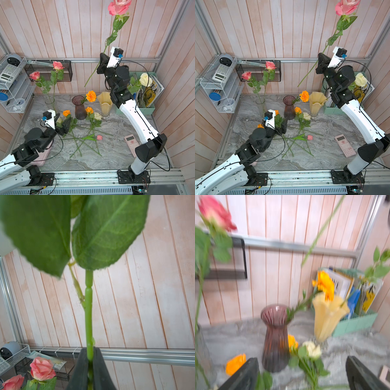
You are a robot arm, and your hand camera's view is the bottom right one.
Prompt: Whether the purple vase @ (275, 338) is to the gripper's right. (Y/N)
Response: N.

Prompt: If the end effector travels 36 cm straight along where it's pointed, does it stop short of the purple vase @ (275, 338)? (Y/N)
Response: N.

